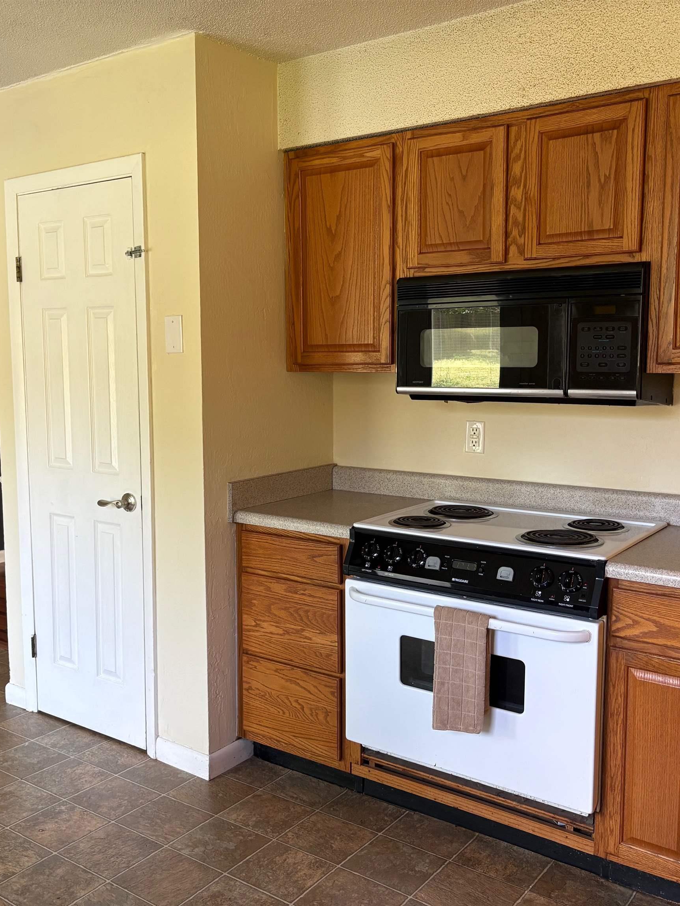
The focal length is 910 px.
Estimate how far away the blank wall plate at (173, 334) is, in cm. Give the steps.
Edge pixels: (172, 315), (174, 353)
Real span: about 12.8 cm
Span in pixels = sqrt((174 - 172)^2 + (353 - 315)^2) = 38 px
Depth = focal length * real span / span in pixels = 910 * 12.8 / 38 = 306.5 cm
